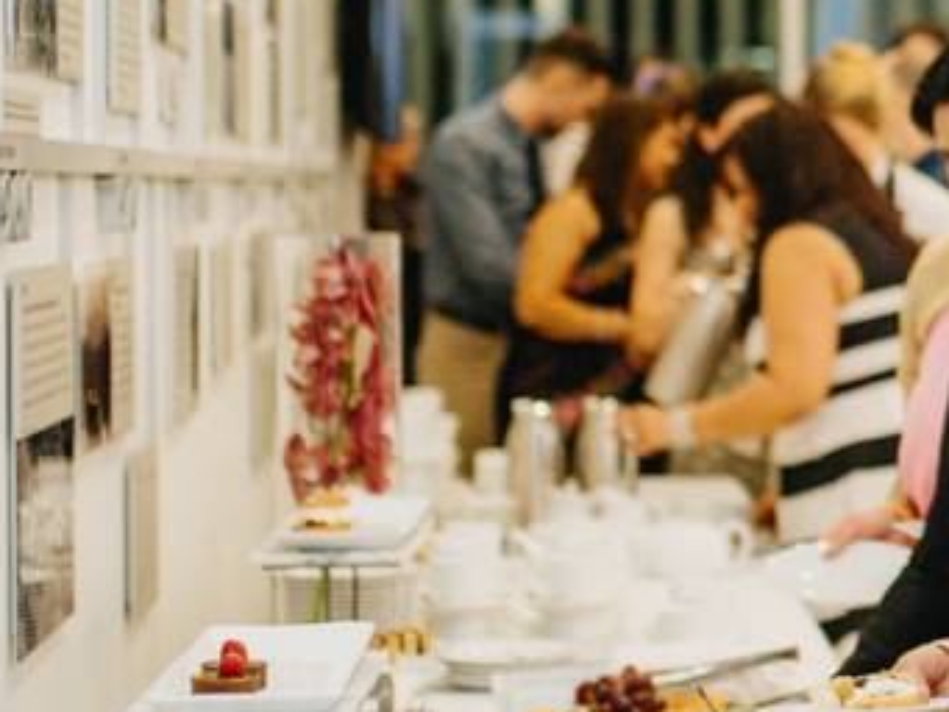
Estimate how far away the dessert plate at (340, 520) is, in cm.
298.6
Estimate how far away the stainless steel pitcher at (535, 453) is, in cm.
476.6
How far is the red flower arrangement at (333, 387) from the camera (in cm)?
351.2
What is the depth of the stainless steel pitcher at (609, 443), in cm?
502.7
